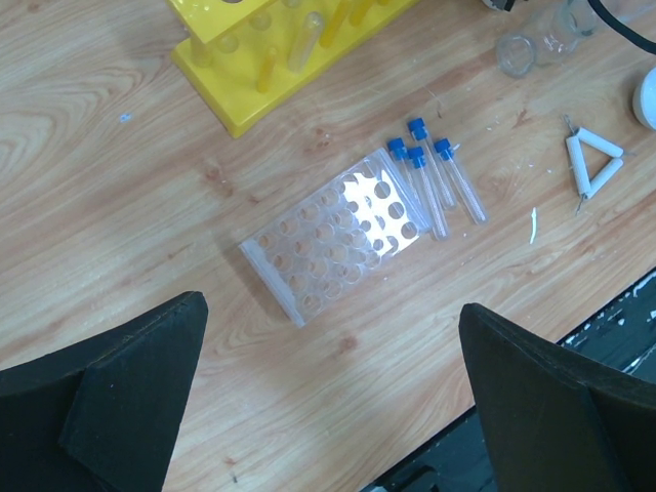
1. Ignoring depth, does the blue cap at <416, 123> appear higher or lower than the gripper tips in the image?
Higher
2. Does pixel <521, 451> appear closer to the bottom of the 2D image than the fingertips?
Yes
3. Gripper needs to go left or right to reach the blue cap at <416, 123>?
Right
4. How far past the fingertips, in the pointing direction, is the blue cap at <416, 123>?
242 mm
